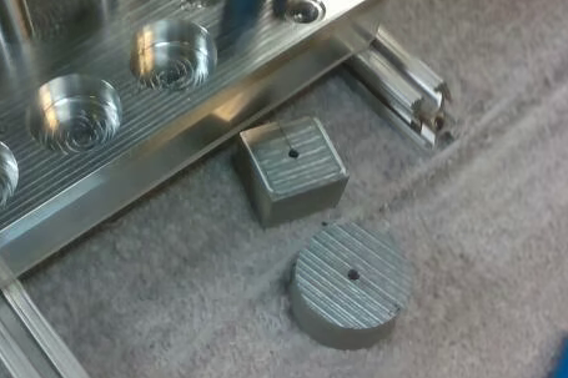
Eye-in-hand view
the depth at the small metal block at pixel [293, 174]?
34.6 centimeters

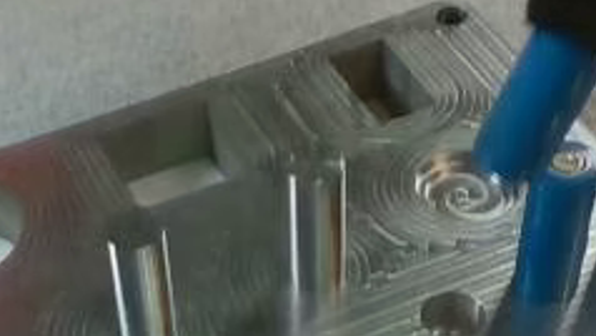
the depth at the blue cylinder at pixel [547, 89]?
31.1 centimeters

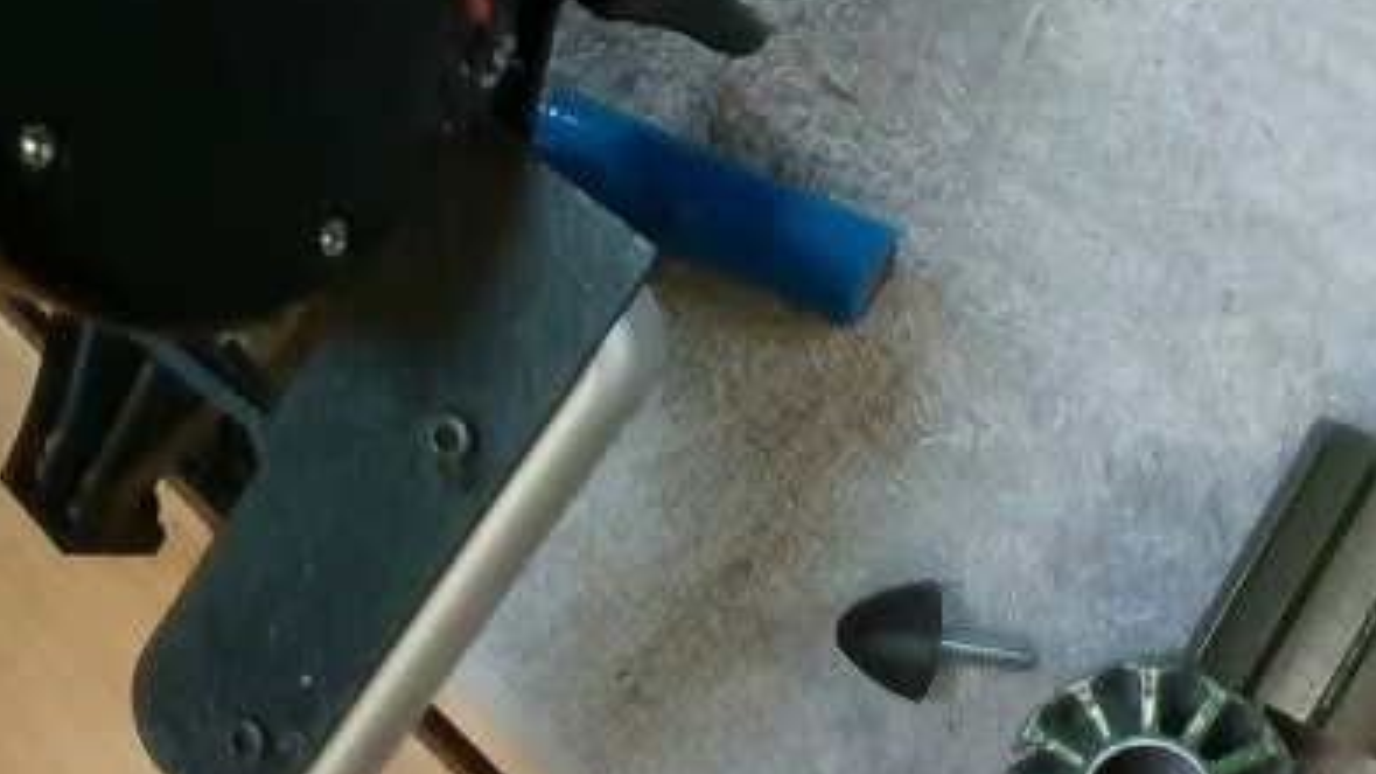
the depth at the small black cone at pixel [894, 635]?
34.2 centimeters

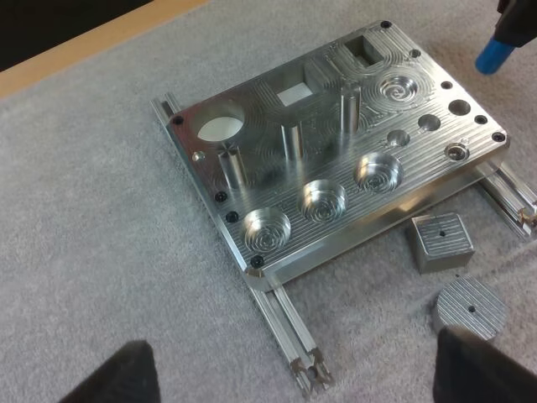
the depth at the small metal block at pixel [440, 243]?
40.9 centimeters

